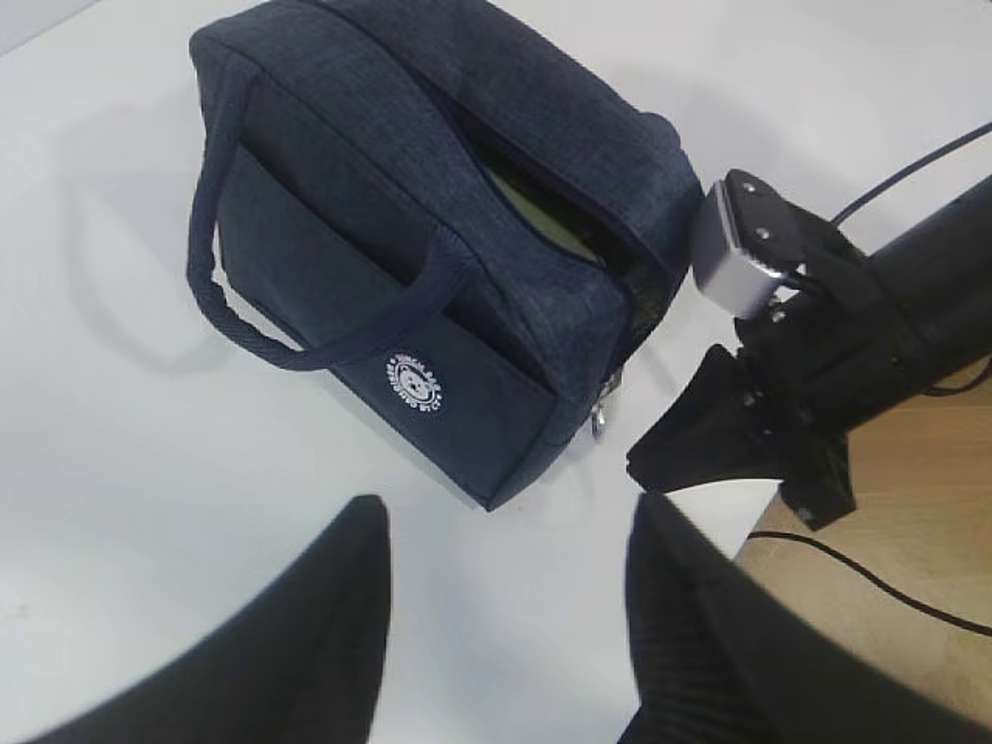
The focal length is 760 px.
- whats the distance gripper tips -> the bag @ (x=442, y=205)
- 16.1 cm.
